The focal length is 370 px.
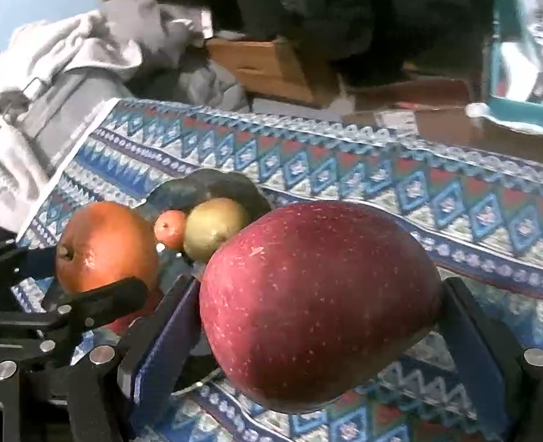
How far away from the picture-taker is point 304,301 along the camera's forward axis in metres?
0.089

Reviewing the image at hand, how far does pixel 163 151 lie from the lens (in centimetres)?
50.1

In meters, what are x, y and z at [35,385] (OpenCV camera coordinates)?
(-0.062, 0.043, 0.073)

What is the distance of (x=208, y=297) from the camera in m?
0.102

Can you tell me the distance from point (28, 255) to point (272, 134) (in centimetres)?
30.6

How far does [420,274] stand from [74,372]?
9.6 centimetres

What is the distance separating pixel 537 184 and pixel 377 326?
26.8 centimetres

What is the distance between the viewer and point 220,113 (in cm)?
48.0

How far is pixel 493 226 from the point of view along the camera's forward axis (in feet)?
0.883

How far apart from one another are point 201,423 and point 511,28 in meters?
0.627

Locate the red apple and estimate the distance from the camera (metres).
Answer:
(317, 302), 0.089 metres

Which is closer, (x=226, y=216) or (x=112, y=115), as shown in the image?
(x=226, y=216)

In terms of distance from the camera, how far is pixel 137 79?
2.660 feet

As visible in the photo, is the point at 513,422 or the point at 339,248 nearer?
the point at 513,422

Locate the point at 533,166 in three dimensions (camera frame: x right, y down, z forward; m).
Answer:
(0.240, -0.046, 0.271)

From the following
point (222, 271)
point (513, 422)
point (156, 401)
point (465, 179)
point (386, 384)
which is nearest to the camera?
point (513, 422)

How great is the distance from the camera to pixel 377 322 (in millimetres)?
90

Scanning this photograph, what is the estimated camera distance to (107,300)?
16.3 centimetres
